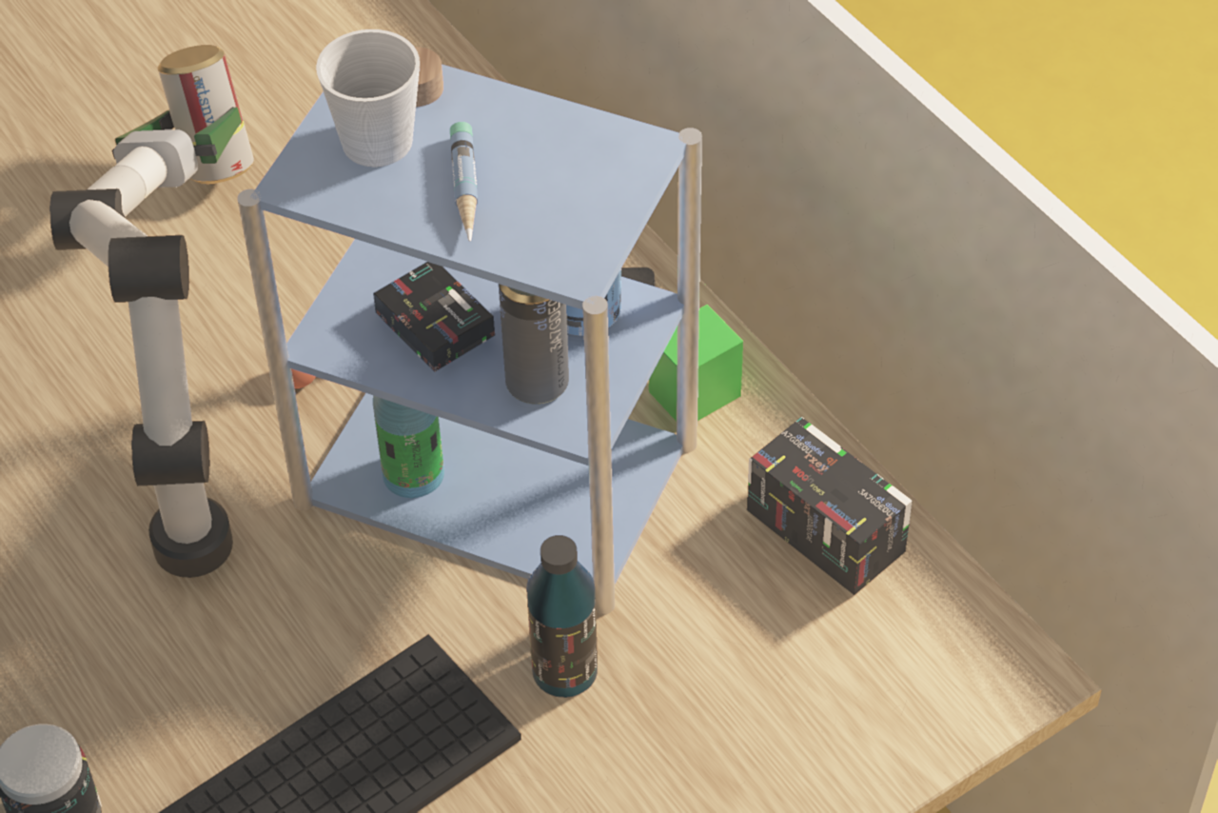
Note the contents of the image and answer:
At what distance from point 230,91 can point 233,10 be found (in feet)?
0.866

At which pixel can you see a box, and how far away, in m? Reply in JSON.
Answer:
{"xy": [828, 505], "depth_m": 2.239}

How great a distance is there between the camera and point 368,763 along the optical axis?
7.068ft

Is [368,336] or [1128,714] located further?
[1128,714]

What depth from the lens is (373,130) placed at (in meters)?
2.016

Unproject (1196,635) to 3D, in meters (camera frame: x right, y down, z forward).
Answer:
(0.535, 0.208, 2.373)

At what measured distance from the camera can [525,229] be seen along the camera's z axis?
2.011 meters

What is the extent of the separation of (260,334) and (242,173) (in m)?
0.179

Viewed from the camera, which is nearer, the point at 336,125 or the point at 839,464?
the point at 336,125

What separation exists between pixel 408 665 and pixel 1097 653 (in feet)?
2.395

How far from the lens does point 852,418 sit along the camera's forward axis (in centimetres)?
276.6

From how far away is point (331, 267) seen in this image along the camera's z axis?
2.524 m

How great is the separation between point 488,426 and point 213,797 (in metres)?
0.378

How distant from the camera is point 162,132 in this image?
2.450 m

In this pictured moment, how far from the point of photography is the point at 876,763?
7.106ft

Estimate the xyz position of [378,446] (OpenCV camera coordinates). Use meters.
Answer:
(-0.210, 0.037, 2.372)

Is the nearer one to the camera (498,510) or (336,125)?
(336,125)

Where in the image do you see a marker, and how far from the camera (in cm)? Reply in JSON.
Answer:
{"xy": [463, 173], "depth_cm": 202.5}

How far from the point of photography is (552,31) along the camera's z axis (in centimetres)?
295.1
